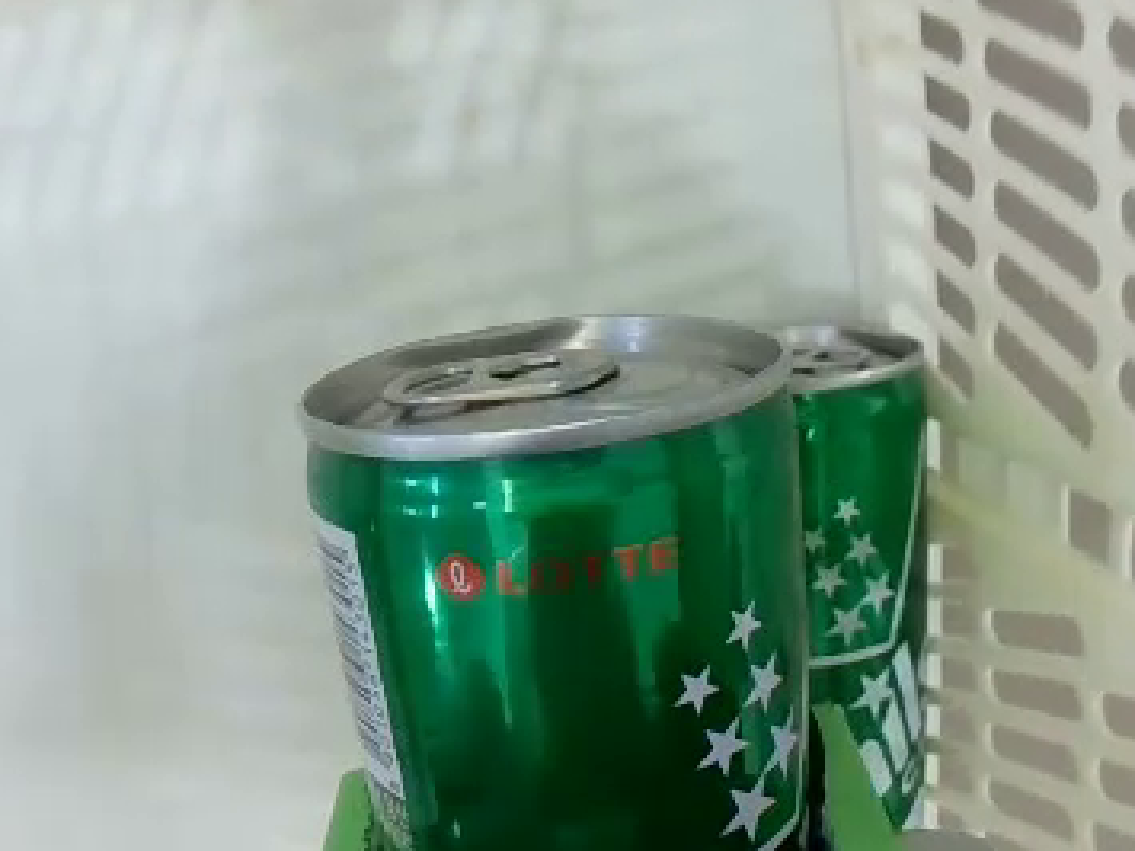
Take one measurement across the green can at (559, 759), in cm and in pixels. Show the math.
Actual size ≈ 4.5 cm
Endpoints: (370, 775), (804, 739)
Size in the image = sqrt((804 - 370)^2 + (775 - 739)^2) = 435 px
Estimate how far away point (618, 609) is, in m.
0.10
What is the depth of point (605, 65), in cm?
21.4
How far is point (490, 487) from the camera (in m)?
0.10
